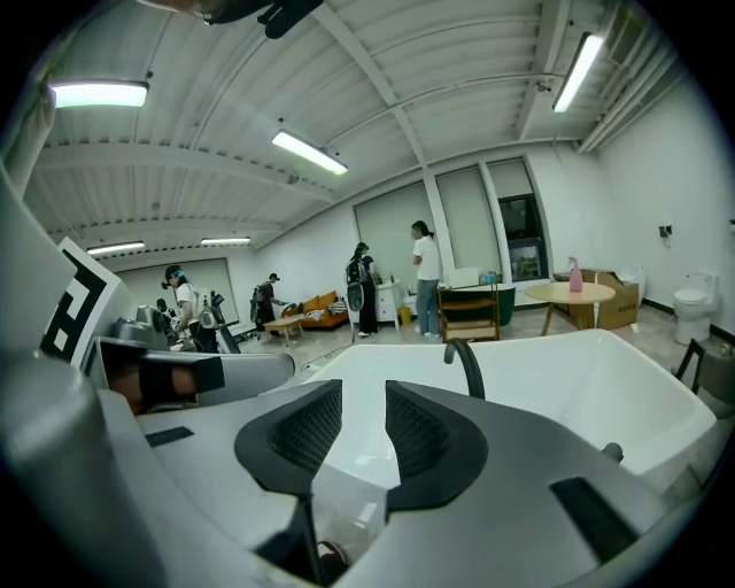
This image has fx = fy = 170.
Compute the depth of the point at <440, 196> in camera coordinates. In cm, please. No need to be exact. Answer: 263 centimeters
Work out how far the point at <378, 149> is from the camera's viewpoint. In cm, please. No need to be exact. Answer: 214 centimeters
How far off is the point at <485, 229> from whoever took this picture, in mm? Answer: 2449 millimeters
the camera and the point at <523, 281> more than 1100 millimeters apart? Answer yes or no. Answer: yes
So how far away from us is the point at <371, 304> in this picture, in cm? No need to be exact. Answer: 268 centimeters
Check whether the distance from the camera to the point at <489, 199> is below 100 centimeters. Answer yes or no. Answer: no
